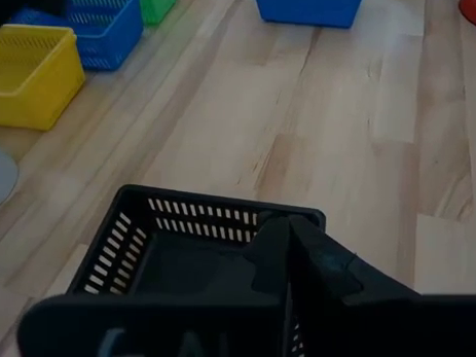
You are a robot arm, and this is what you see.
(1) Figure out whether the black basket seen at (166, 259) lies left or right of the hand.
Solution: Left, judging by the image.
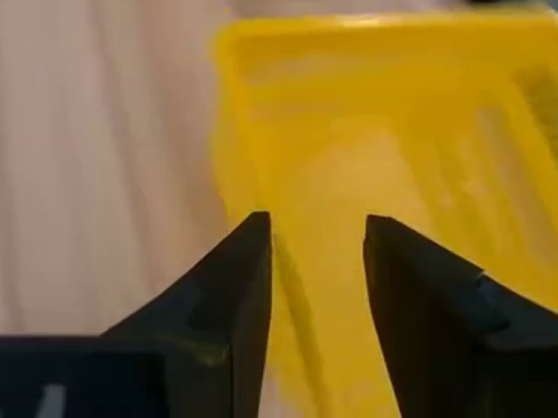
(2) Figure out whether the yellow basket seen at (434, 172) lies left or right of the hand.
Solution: Right, judging by the image.
